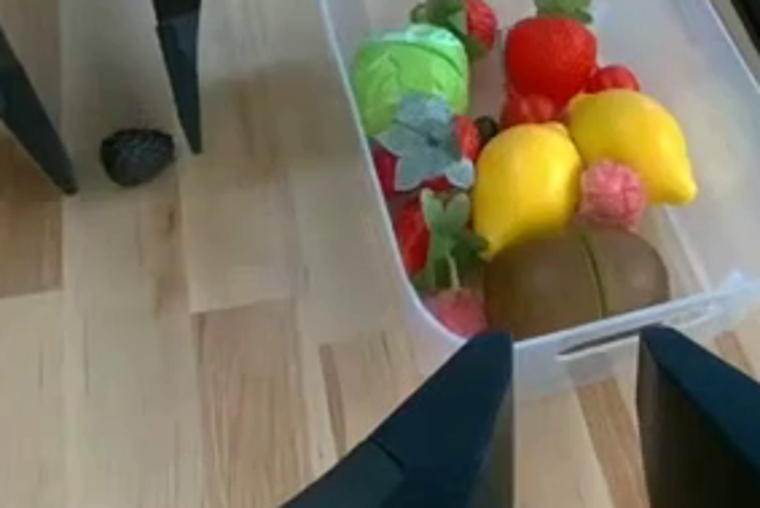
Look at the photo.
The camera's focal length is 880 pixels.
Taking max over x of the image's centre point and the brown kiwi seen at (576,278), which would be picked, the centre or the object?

the object

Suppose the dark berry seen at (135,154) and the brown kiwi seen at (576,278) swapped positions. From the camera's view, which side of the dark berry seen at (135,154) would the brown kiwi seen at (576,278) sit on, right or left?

left

